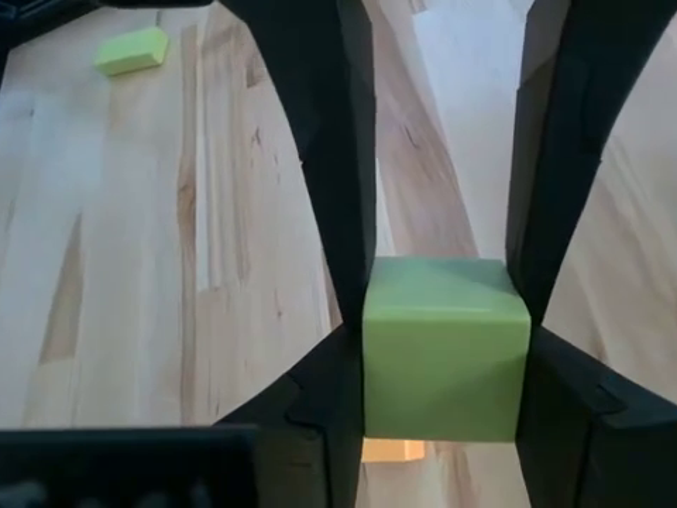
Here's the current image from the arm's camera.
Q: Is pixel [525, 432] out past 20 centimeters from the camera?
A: No.
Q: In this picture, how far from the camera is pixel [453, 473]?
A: Somewhere near 20.2 centimeters.
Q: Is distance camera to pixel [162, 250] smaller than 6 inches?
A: No.
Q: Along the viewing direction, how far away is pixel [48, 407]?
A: I'd say 30.8 centimeters.
